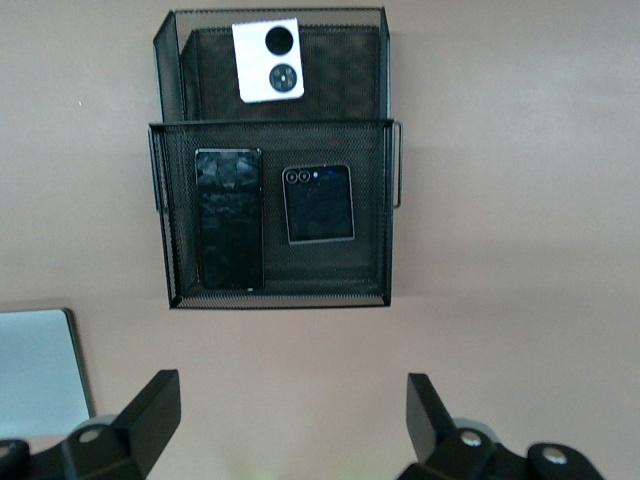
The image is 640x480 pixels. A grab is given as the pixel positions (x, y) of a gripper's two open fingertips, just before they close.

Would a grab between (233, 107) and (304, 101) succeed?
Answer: No

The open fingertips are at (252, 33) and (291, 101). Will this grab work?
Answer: No

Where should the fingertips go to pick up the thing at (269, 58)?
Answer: [[235, 71], [309, 64]]

